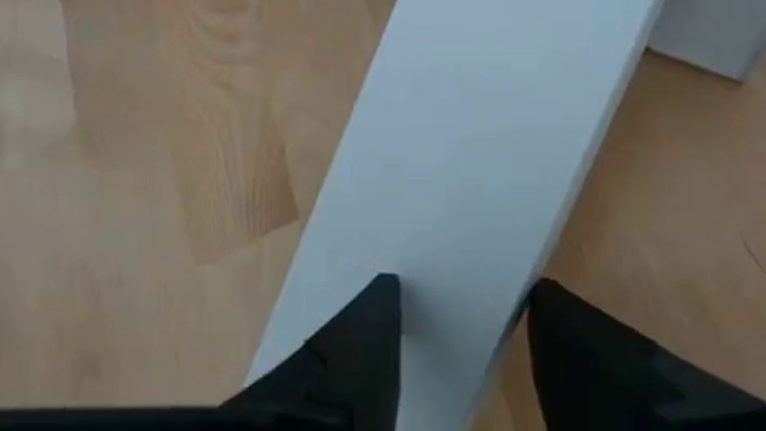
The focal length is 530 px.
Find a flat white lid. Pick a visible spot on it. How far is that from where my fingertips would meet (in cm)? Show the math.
Where the fingertips would meet: at (458, 302), depth ≈ 10.9 cm
Flat white lid: at (488, 145), depth ≈ 9.9 cm
Forward = object depth - fingertip depth = 9.9 - 10.9 = -1.0 cm
Right of the fingertips ≈ 0.5 cm
Down from the fingertips ≈ -3.1 cm
Distance = sqrt(forward^2 + right^2 + down^2) = sqrt((-1.0)^2 + 0.5^2 + (-3.1)^2) = 3.3 cm
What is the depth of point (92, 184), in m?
0.207
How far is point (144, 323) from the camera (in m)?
0.185
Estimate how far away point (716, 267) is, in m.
0.126
